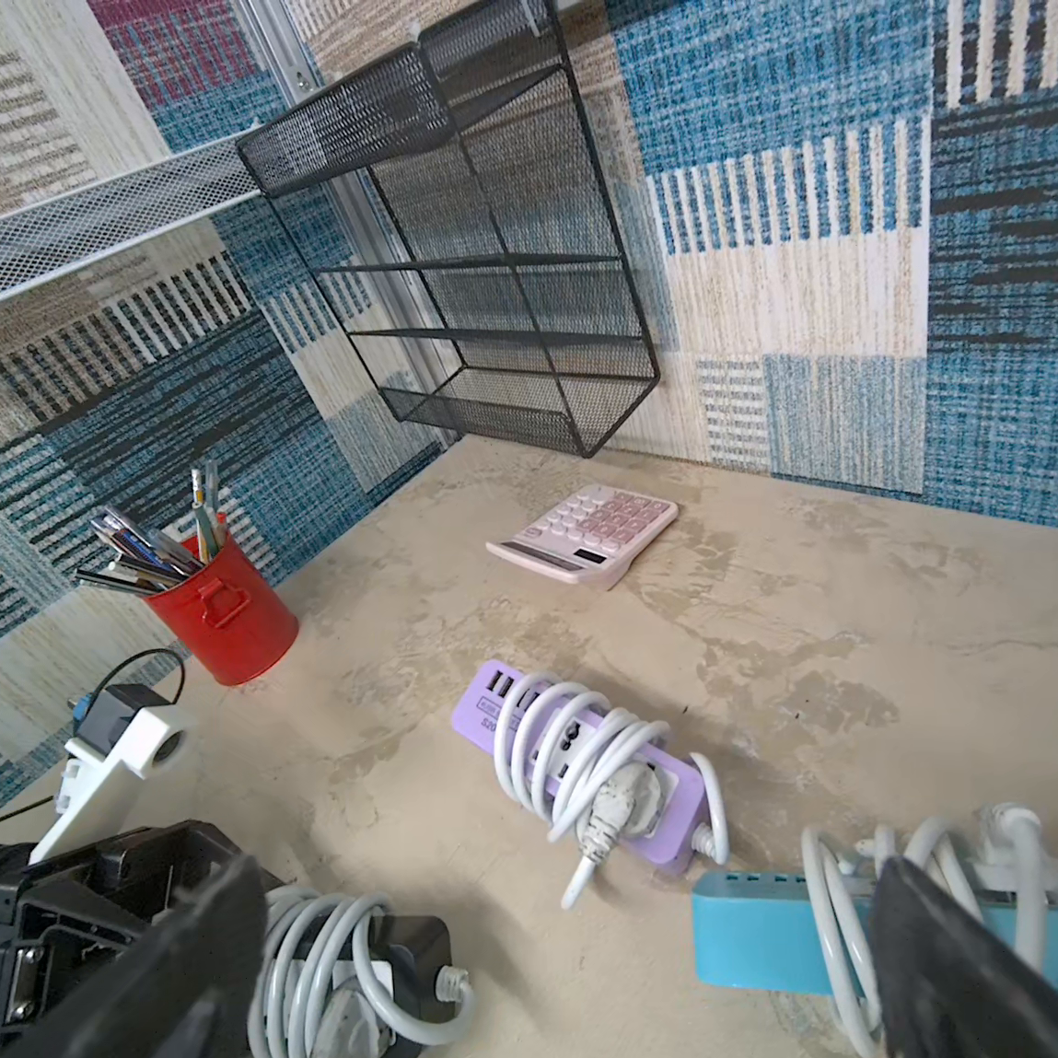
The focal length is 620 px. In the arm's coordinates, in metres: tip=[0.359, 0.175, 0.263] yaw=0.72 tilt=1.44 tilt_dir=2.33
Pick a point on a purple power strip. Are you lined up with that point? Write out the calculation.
Purple power strip: pixel (664, 845)
Spot straight below the gripper: below the picture
Offset right in the picture ≈ -0.019 m
Offset up in the picture ≈ 0.133 m
Picture right, in the arm's axes = (cos(yaw), sin(yaw)) = (cos(0.72), sin(0.72)) = (0.752, 0.659)
Picture up, in the arm's axes = (-sin(yaw), cos(yaw)) = (-0.659, 0.752)
Move = offset right · picture right + offset up · picture up = -0.019 · (0.752, 0.659) + 0.133 · (-0.659, 0.752) = (-0.102, 0.087) m
Target = tip + move = (0.359, 0.175) + (-0.102, 0.087) = (0.257, 0.262) m
Distance to move = √((-0.102)² + 0.087²) = 0.134 m
Lined up (within 0.02 m)? 0.134 ≥ 0.02, so no
